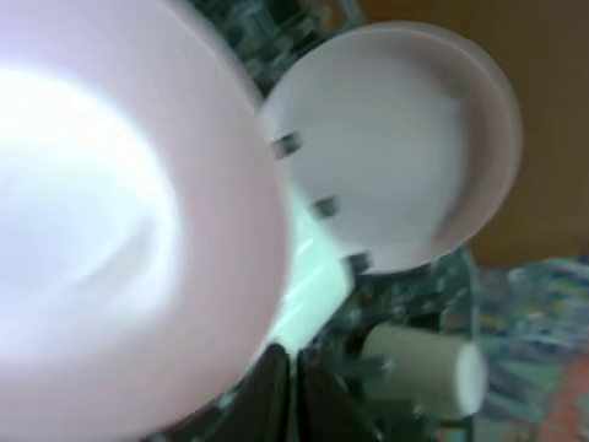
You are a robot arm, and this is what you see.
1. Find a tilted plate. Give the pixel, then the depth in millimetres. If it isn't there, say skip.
column 393, row 135, 318 mm
